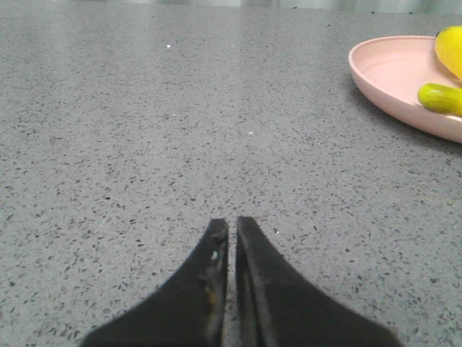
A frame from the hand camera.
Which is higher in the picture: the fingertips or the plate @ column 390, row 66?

The plate @ column 390, row 66.

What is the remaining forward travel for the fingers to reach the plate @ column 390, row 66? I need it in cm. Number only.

26.5

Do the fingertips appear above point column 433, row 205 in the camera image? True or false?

False.

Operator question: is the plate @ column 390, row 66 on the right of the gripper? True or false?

True.

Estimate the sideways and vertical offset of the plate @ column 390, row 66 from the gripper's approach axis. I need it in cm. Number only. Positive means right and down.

[16.2, -3.3]

